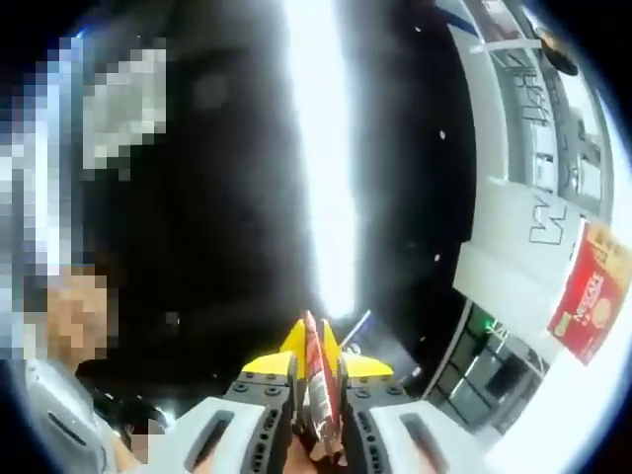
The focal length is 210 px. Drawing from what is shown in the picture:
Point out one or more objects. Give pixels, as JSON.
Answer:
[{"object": "red sachet strip", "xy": [316, 370]}]

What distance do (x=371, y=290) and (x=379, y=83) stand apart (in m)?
2.116

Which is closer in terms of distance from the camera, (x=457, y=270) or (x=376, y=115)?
(x=376, y=115)

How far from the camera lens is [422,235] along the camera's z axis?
2086 mm

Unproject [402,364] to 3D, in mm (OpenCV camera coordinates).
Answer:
(277, 353, 572)

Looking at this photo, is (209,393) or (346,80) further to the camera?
(209,393)

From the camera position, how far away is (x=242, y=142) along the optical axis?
1322mm

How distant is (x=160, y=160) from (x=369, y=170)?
176.0cm

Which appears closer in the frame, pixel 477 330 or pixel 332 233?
pixel 332 233

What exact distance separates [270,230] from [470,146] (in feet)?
8.676

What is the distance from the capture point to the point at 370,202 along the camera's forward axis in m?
1.784

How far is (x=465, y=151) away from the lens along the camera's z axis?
6.113 feet

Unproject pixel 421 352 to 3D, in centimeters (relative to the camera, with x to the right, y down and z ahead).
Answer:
(176.4, 162.8, 296.2)

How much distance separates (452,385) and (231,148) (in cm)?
521.9

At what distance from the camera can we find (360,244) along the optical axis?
190.1 cm

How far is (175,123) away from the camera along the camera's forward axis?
1.086 metres

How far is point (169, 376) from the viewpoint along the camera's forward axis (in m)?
1.874

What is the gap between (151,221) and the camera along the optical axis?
131.0cm
